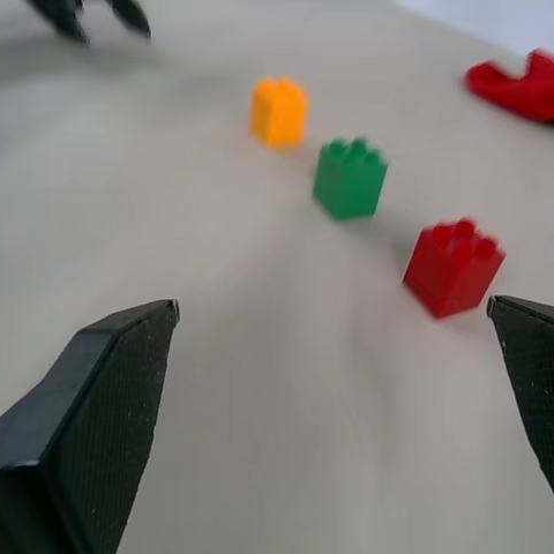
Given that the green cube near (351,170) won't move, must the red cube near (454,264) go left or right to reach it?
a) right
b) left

b)

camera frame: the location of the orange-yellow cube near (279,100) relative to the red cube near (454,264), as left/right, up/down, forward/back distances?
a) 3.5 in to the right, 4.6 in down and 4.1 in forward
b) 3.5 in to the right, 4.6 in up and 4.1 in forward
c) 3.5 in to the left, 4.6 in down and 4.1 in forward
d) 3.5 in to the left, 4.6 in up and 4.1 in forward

d)

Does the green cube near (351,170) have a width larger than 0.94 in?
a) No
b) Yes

b)

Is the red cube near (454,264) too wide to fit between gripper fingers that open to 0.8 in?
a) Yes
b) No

a)

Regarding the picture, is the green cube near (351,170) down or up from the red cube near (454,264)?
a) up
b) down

a)

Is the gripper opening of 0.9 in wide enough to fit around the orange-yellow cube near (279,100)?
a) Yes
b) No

b)

